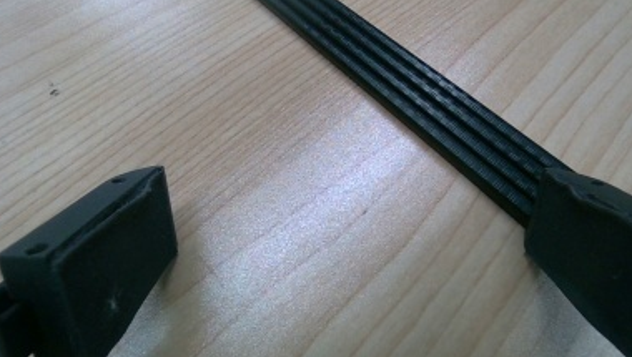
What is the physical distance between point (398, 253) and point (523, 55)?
0.083 meters

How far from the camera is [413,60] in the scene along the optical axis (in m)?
0.114

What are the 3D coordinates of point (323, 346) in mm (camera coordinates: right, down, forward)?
(2, 39, 83)

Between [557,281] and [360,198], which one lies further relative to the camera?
[360,198]

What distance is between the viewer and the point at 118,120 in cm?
11.0

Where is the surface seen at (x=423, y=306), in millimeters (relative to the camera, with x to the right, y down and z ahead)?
(26, 31, 87)

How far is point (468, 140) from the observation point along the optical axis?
10.3 cm

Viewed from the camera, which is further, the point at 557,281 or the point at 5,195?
the point at 5,195

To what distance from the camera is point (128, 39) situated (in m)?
0.123

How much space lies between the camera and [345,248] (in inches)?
3.66

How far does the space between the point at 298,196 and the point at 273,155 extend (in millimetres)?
15

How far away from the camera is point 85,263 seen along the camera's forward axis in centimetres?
5.7

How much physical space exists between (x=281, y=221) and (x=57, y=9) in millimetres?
113

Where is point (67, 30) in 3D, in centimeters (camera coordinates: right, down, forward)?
(-8.4, -5.0, 12.5)

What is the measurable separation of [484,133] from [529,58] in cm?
3.9

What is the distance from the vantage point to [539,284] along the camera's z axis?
0.089 metres

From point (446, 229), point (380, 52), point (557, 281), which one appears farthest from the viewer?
point (380, 52)

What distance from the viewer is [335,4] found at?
0.405 feet

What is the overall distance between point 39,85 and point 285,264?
0.097 m

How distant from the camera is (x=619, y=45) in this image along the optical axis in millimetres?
121

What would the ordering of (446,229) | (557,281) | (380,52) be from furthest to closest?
(380,52) > (446,229) > (557,281)

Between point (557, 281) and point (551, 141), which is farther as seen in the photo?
point (551, 141)

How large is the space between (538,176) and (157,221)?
98 millimetres
